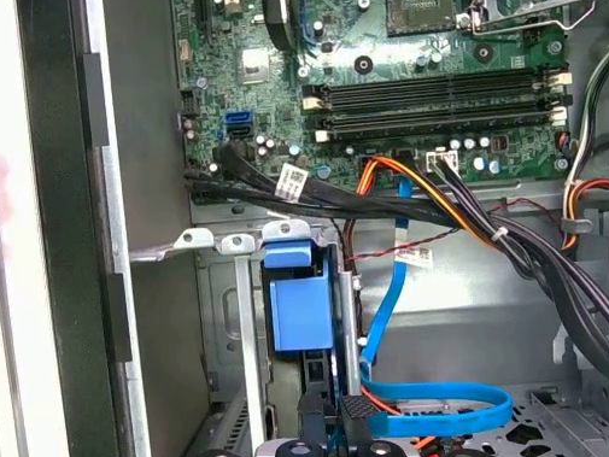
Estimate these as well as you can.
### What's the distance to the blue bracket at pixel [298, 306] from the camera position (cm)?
17

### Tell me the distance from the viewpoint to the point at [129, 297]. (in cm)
17

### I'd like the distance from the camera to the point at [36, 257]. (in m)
0.35

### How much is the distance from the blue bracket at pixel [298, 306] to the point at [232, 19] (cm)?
22

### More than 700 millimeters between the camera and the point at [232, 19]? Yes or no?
no

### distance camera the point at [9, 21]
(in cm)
34

